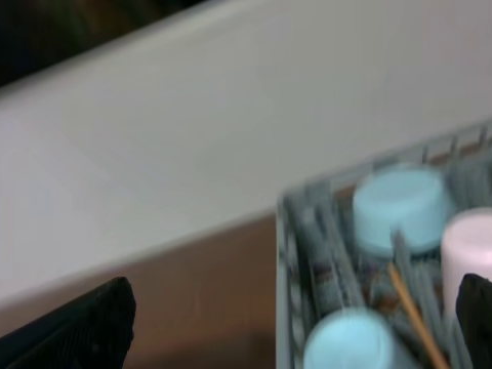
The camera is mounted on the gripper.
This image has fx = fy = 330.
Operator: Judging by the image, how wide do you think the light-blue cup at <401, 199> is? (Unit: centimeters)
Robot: 10.0 centimeters
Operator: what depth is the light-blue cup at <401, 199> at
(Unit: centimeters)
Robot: 33.5 centimeters
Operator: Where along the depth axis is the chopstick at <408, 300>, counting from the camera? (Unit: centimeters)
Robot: 30.3 centimeters
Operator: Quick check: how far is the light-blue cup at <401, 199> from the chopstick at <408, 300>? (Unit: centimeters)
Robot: 9.7 centimeters
